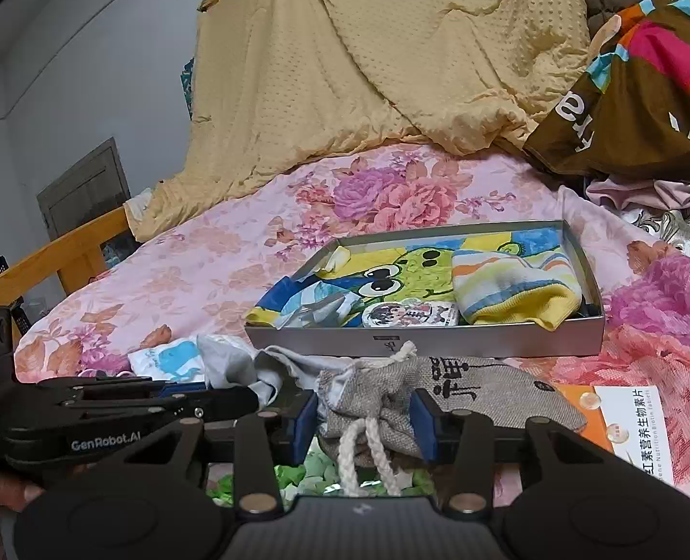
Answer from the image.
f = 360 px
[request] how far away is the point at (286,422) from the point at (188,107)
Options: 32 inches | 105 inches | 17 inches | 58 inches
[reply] 58 inches
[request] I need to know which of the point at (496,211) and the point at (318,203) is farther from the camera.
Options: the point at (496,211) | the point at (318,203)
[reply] the point at (318,203)
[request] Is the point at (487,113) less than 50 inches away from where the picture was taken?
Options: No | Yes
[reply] Yes
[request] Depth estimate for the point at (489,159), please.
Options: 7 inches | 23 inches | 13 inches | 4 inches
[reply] 23 inches
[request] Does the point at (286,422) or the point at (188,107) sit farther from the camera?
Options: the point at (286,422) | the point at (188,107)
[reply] the point at (188,107)
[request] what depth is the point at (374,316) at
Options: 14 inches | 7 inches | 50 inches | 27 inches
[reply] 14 inches
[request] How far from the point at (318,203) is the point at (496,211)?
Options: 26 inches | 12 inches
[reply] 12 inches
